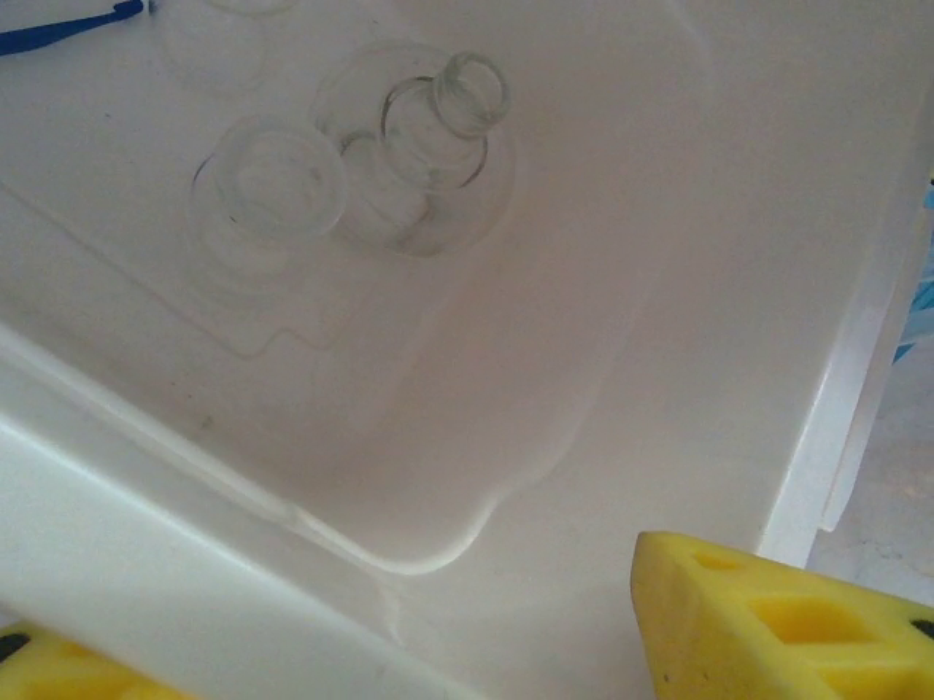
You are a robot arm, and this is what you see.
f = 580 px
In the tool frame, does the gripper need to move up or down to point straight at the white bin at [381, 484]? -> down
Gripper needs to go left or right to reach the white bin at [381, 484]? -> left
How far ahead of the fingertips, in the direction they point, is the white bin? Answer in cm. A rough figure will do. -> 11 cm
